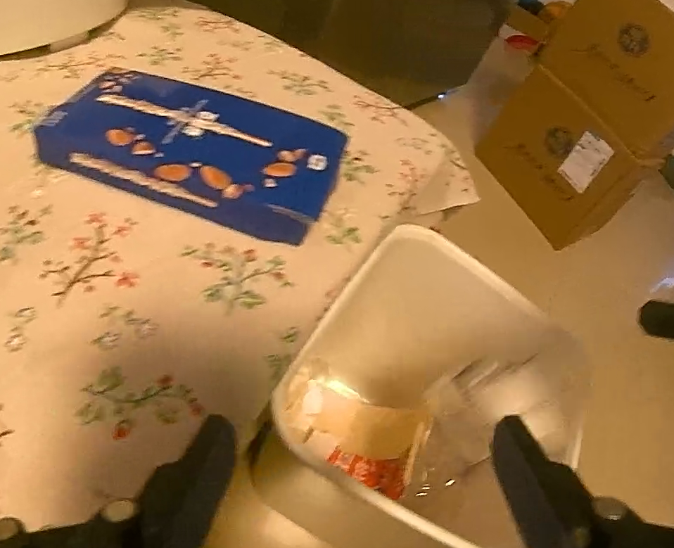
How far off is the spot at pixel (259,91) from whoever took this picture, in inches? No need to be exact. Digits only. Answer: 13
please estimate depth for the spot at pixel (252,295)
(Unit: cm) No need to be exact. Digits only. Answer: 21
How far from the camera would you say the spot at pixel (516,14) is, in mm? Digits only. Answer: 1925
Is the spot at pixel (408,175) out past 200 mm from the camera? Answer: yes
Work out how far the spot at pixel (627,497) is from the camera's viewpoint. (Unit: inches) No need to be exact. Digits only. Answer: 23
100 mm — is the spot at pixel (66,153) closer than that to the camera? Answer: no
